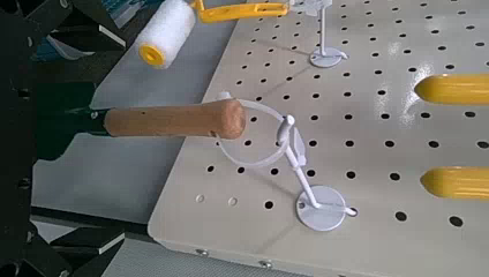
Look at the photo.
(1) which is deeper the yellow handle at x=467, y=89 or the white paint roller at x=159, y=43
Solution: the white paint roller
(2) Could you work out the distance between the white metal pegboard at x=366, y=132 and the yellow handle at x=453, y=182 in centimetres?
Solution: about 12.3 cm
